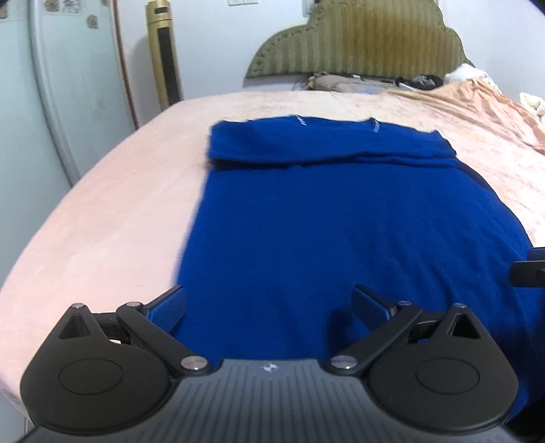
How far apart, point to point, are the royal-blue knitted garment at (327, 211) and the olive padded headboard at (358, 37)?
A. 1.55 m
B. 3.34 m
A.
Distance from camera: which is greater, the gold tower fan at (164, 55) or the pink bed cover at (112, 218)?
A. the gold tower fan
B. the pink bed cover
A.
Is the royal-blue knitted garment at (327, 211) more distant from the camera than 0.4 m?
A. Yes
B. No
B.
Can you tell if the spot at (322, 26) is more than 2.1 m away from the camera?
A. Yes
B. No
B.
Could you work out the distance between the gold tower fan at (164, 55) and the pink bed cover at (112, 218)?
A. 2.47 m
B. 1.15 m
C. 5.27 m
B.
